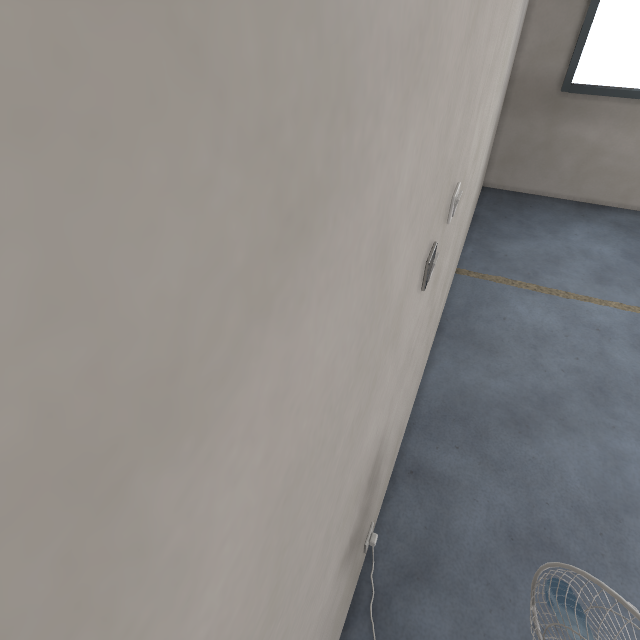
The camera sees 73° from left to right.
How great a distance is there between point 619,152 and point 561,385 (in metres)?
2.038

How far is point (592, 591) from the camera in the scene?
159.9 cm

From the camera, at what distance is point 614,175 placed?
326.4 cm

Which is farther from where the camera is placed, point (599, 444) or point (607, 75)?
point (607, 75)

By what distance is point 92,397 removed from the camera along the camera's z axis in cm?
13.6

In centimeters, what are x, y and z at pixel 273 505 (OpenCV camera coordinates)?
(-3.8, 15.1, 35.1)

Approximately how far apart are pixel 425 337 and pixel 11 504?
1.652m

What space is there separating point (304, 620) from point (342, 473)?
24.2cm

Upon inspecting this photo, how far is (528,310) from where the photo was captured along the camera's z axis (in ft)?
8.652

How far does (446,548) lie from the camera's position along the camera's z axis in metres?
1.719

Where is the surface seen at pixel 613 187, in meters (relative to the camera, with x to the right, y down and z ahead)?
(2.264, -1.022, 3.322)

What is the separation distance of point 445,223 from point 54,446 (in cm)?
119.2

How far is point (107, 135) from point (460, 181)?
134.3 centimetres

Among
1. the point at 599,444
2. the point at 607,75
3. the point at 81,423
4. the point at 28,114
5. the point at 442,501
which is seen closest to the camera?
the point at 28,114

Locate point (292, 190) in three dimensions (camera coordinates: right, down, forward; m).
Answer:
(-0.015, -0.070, 0.232)

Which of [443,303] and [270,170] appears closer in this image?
[270,170]

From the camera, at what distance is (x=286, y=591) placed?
0.484 meters

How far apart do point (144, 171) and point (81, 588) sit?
14.7 cm

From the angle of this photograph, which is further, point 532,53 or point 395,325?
point 532,53

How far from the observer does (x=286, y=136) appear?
0.211 m

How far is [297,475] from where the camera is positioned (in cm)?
39.8

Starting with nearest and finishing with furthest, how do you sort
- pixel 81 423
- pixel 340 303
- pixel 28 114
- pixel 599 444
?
pixel 28 114
pixel 81 423
pixel 340 303
pixel 599 444

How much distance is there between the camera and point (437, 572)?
5.448ft
